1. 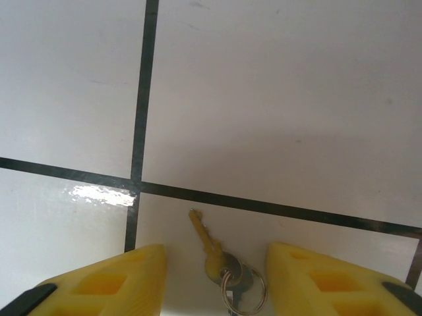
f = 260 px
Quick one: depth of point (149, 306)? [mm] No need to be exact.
Roughly 73 mm
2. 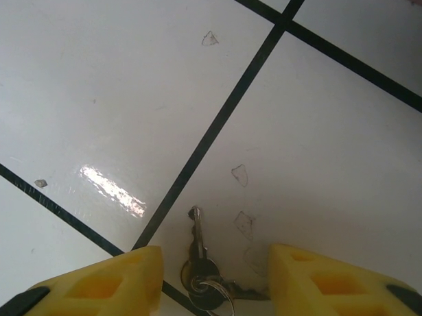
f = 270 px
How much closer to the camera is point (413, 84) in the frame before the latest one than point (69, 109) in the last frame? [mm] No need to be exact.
23 mm
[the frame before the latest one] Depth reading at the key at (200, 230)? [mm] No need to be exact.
Roughly 91 mm
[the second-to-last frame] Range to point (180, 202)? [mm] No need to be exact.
Roughly 90 mm
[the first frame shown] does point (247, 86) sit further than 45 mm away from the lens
Yes
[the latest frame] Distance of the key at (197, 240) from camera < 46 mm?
No
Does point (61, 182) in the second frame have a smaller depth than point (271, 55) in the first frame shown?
No
